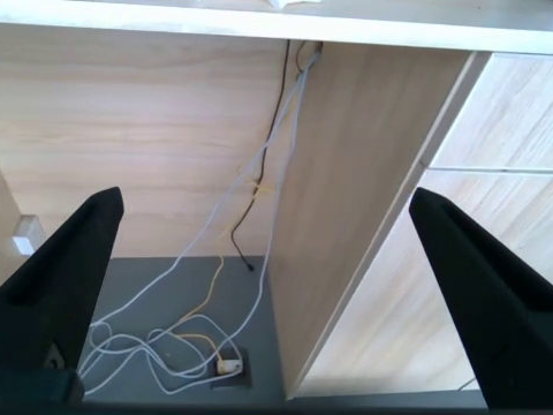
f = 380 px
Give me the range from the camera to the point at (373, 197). Approx. 559 mm.
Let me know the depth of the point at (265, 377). Approx. 1067 mm.
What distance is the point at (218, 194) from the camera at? Approx. 1091 mm.
